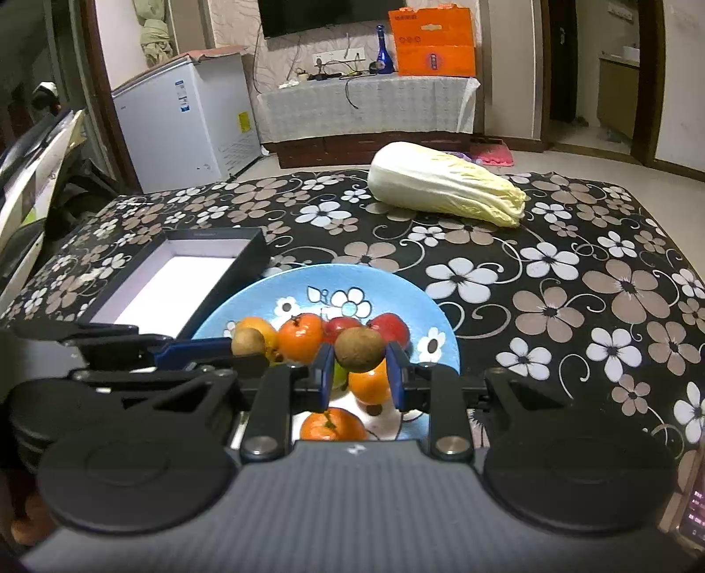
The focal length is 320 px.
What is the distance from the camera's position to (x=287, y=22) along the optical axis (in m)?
1.647

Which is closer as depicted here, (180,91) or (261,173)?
(180,91)

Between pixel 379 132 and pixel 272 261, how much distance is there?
5.024 ft

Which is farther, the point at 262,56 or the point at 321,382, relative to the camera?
the point at 262,56

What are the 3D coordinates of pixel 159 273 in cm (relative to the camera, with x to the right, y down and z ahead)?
(-27.0, 0.3, 38.6)

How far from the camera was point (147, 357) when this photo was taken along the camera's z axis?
0.156m

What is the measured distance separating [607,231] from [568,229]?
0.066 metres

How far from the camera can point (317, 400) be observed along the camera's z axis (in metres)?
0.091

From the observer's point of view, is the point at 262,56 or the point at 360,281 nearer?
the point at 360,281

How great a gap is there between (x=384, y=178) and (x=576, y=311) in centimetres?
27.1

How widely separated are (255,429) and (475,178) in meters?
0.370

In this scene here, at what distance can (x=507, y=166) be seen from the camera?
1.655 metres

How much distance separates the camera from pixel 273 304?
0.949 feet

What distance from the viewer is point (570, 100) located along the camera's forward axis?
7.885 feet

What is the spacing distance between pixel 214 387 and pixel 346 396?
0.505 ft

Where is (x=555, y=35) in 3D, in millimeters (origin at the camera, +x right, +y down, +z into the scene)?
(1866, -2225, 2049)

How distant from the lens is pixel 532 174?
1.618 ft

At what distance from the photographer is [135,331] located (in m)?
0.167

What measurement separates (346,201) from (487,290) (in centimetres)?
25.7

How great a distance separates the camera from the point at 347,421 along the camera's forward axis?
174mm

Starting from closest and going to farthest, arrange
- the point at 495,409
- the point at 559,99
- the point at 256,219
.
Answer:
1. the point at 495,409
2. the point at 256,219
3. the point at 559,99

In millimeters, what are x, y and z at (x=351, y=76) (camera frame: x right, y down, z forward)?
(-38, -1166, 1712)

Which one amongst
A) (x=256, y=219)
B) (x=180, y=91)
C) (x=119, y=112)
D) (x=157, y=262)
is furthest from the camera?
(x=119, y=112)
